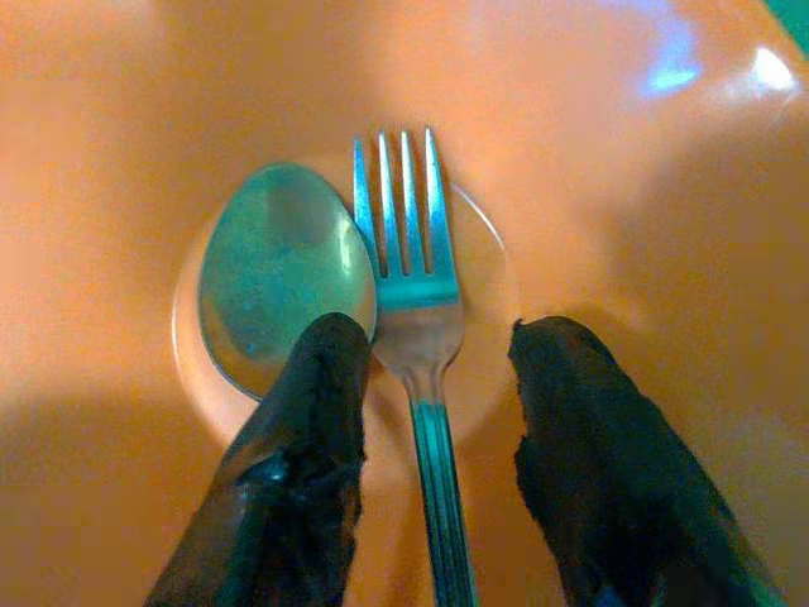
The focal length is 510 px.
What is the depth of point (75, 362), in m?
0.11
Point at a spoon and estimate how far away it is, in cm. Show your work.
Location: (287, 262)
Edge pixels: (200, 316), (356, 231)
Span in the image = √((356 − 200)² + (316 − 231)²) = 178 px
Physical span ≈ 4.2 cm
Depth = focal length × physical span / span in the image = 510 × 4.2 / 178 = 12.0 cm
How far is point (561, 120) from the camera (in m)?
0.12
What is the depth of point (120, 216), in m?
0.12
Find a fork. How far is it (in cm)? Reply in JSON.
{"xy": [420, 321], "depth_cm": 11.7}
